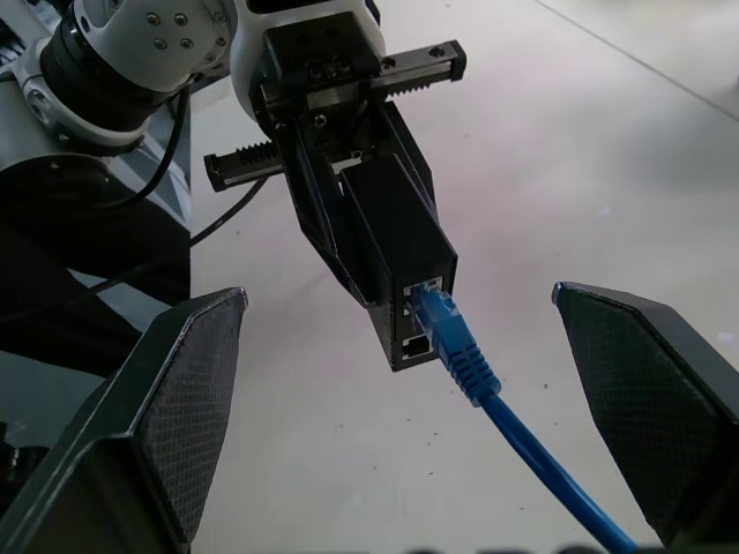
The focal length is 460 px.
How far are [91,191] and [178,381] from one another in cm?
25.7

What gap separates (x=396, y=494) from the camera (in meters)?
0.21

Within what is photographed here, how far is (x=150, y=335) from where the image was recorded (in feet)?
0.24

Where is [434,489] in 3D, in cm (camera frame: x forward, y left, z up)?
(20.7, -3.2, -9.7)

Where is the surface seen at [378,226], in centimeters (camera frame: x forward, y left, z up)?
(12.3, -0.4, 1.4)

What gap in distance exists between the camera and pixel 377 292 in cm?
13.0

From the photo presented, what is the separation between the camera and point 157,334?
0.07 meters

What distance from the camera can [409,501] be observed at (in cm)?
20.9

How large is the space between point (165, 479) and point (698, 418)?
72 mm

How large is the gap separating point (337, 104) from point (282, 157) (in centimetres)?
2.6

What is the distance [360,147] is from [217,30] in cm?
8.5

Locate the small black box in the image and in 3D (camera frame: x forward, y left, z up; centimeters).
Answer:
(397, 248), at (12.0, -0.9, 0.7)

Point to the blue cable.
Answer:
(485, 387)

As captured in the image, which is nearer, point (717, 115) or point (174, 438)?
point (174, 438)

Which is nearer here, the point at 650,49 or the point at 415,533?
the point at 415,533

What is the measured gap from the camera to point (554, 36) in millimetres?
384

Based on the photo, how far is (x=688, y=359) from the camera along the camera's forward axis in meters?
0.07

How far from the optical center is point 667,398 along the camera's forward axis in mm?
67

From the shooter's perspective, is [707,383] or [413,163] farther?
[413,163]
